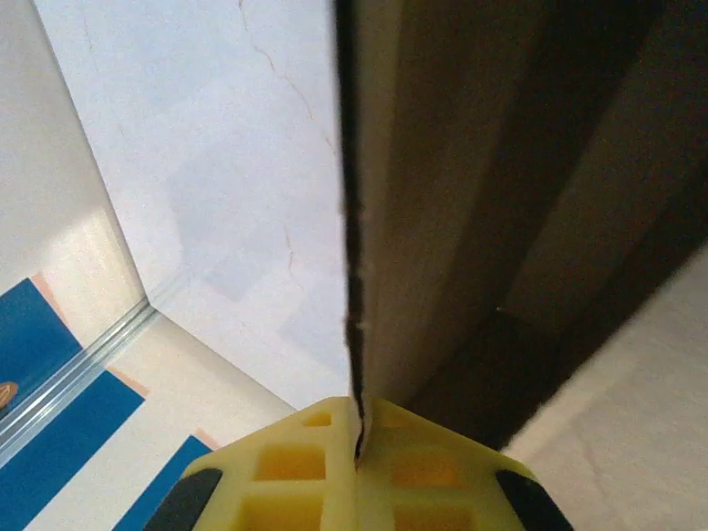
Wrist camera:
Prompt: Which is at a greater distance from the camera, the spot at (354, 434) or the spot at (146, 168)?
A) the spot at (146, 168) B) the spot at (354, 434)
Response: A) the spot at (146, 168)

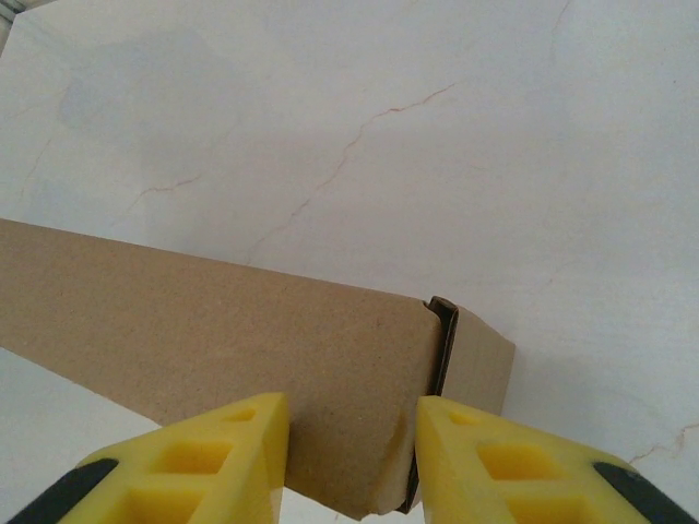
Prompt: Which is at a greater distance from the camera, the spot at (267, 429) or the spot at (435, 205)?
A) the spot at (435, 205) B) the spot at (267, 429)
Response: A) the spot at (435, 205)

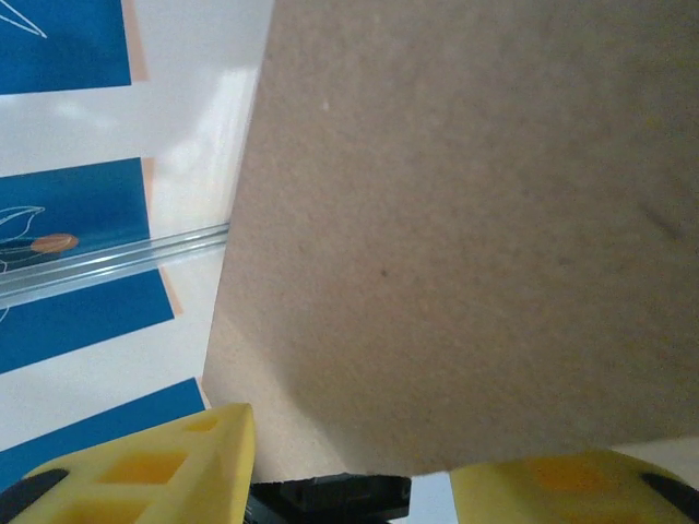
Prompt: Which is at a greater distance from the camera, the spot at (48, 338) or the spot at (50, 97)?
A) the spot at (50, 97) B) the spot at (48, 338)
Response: B) the spot at (48, 338)

